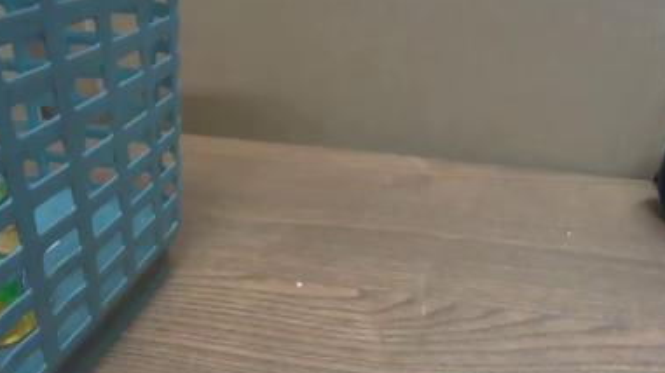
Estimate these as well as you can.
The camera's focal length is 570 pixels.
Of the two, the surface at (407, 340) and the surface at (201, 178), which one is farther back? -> the surface at (201, 178)
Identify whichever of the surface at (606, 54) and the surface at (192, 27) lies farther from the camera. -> the surface at (192, 27)
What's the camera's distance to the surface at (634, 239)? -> 46.4 cm
